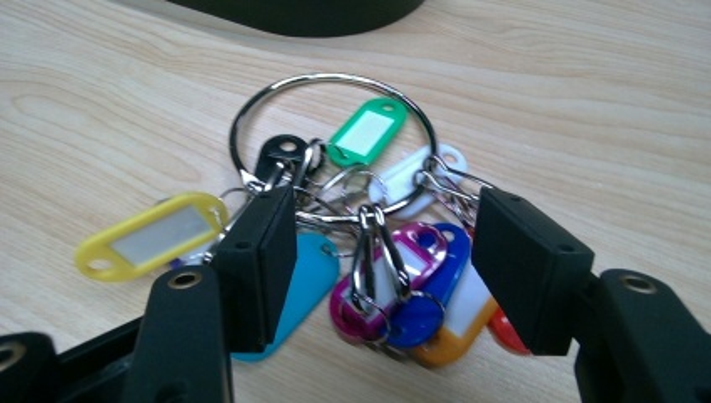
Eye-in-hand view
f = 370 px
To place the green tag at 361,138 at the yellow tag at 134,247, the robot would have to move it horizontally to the left in the image.
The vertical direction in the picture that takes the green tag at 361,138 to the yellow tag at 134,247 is down.
